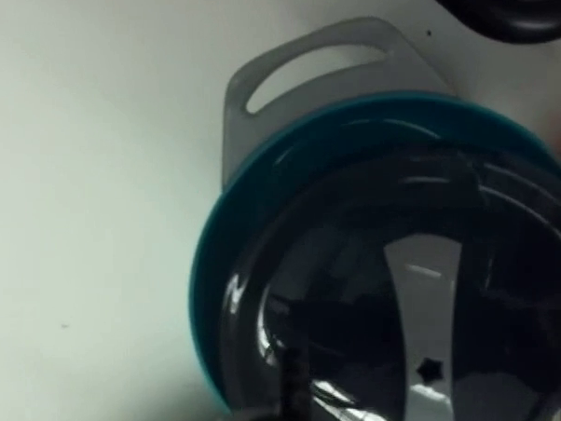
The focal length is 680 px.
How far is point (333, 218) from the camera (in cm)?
16.9
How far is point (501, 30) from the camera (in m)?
0.210
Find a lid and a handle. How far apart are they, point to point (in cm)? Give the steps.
Lid: pixel (431, 273), depth ≈ 17.0 cm
Handle: pixel (402, 73), depth ≈ 16.6 cm
Gap in the image plane ≈ 4.9 cm
Depth gap = 17.0 - 16.6 = 0.4 cm
Total distance = √(gap in the image plane² + depth gap²) = √(4.9² + 0.4²) = 4.9 cm
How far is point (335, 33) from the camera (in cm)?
16.5
